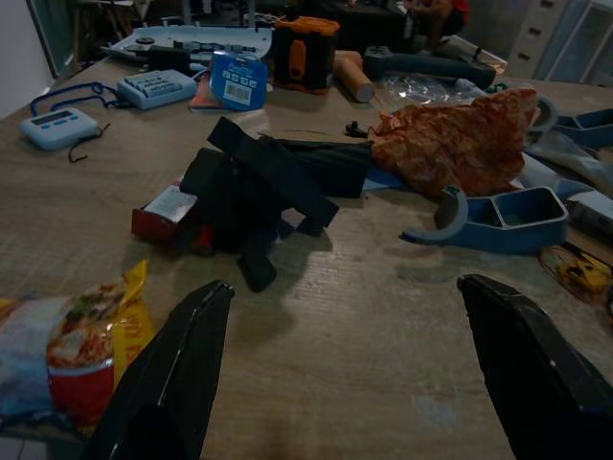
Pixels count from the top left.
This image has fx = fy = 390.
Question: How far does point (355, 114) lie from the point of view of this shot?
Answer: Looks like 19.6 in.

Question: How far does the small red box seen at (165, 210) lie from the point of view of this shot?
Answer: Looks like 9.9 in.

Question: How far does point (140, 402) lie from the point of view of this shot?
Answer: Looks like 2.5 in.

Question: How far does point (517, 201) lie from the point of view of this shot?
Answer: Looks like 12.9 in.

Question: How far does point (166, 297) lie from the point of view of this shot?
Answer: Looks like 9.7 in.

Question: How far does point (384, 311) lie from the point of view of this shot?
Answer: Looks like 10.0 in.

